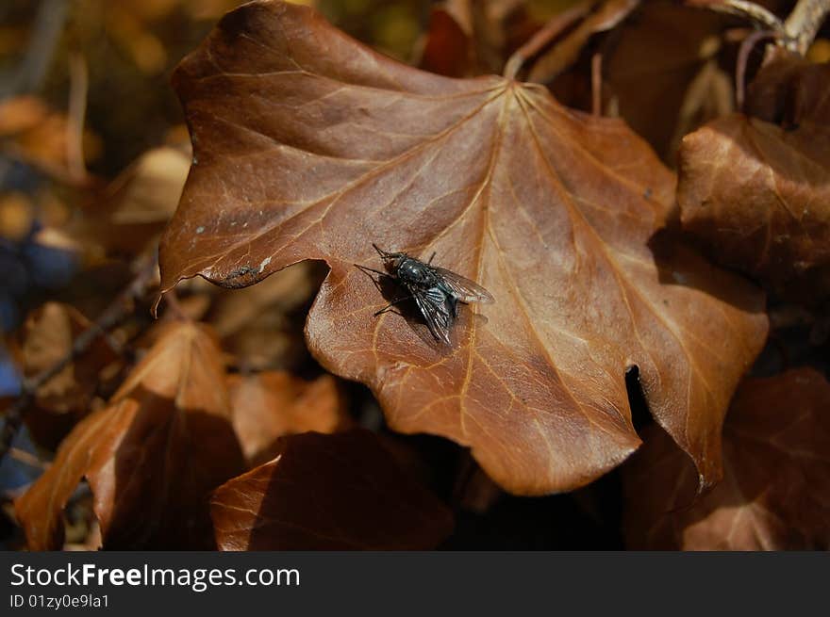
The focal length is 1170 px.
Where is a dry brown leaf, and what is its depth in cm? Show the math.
Position in the image: (327, 499)
Edges: (212, 499), (448, 511)
Apparent size = √((448 - 212)² + (511 - 499)²) = 236 px
Physical size ≈ 2.5 cm
Distance from the camera = focal length × physical size / apparent size = 1170 × 2.5 / 236 = 12.4 cm
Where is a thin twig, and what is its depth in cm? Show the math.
Position in the image: (76, 117)
Edges: (75, 181), (77, 53)
Apparent size = √((77 - 75)² + (181 - 53)²) = 128 px
Physical size ≈ 2.2 cm
Distance from the camera = focal length × physical size / apparent size = 1170 × 2.2 / 128 = 20.1 cm
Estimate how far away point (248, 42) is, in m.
0.122
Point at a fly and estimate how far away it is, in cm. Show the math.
Position in the image: (430, 289)
Edges: (355, 264), (491, 301)
Apparent size = √((491 - 355)² + (301 - 264)²) = 141 px
Physical size ≈ 1.4 cm
Distance from the camera = focal length × physical size / apparent size = 1170 × 1.4 / 141 = 11.6 cm
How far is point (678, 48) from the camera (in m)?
0.158
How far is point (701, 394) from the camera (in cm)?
12.0
